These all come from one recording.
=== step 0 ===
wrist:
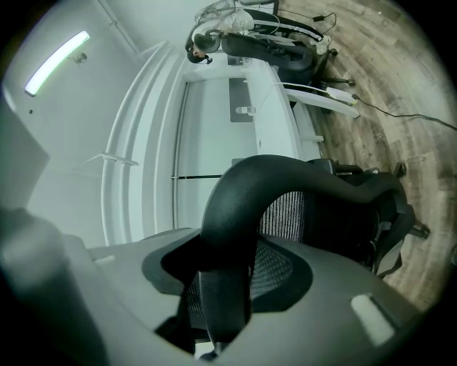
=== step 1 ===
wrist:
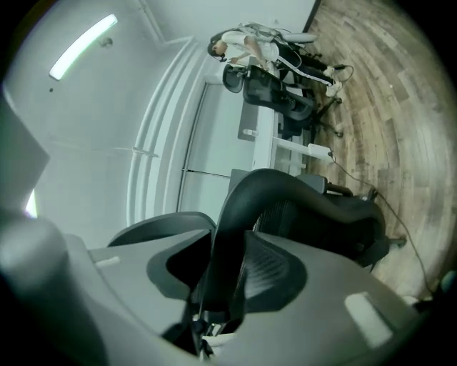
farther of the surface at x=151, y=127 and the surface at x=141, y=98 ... The surface at x=141, y=98
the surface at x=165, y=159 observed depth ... 54.6 in
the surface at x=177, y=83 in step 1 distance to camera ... 46.0 in
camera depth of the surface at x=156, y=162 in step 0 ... 45.1 in
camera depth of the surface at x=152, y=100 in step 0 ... 43.1 in
